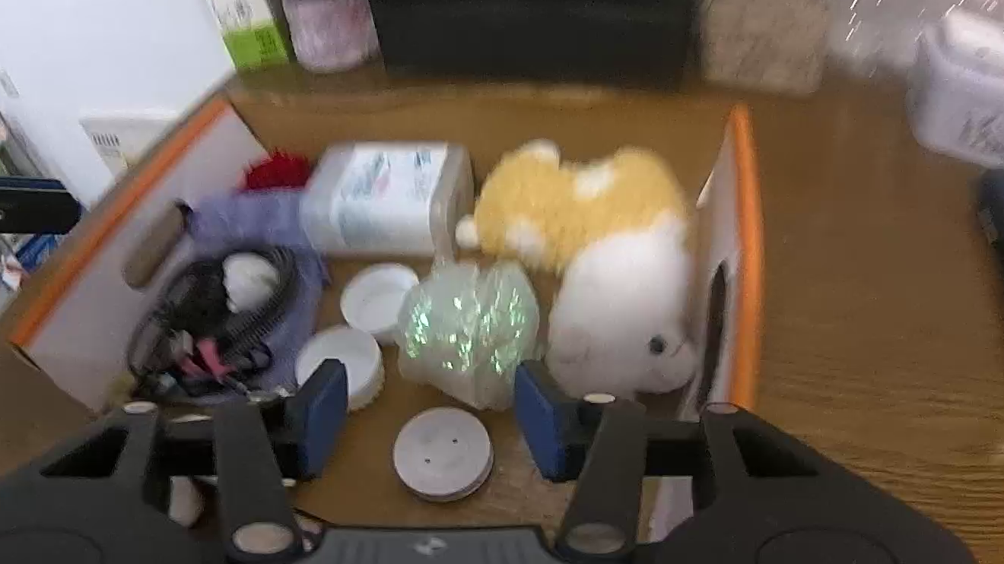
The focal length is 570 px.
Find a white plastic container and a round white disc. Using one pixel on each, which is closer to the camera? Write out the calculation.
White plastic container: pixel (390, 196), depth ≈ 29.5 cm
Round white disc: pixel (443, 454), depth ≈ 22.0 cm
Compare the depths: 22.0 < 29.5
Closer to the camera: round white disc
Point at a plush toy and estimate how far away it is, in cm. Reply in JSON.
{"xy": [607, 261], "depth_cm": 22.3}
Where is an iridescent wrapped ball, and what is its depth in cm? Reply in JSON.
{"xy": [470, 321], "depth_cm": 22.3}
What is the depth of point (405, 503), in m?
0.22
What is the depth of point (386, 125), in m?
0.33
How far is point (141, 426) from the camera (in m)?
0.08
